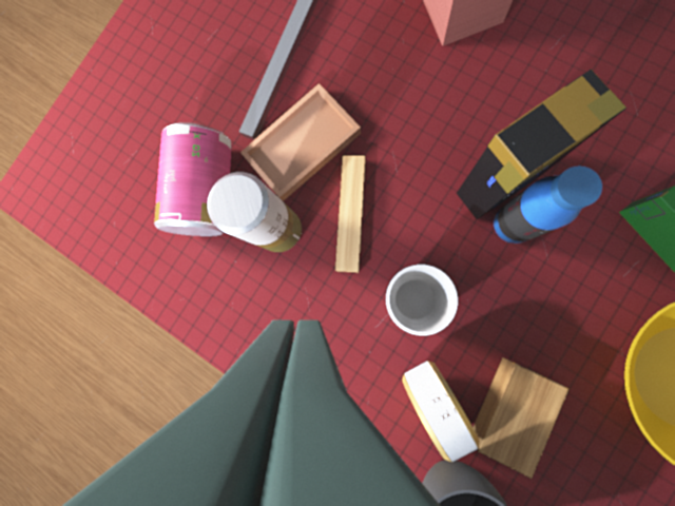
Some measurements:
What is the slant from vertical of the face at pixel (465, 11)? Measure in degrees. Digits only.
0
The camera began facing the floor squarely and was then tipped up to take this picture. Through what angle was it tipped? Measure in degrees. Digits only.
10
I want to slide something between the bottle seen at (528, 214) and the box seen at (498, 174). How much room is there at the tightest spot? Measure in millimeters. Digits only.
5
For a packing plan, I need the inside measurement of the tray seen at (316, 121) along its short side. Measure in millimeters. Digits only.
63
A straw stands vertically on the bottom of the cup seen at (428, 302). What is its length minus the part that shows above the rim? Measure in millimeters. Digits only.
77
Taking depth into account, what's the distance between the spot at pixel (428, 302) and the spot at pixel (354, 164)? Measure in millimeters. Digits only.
173
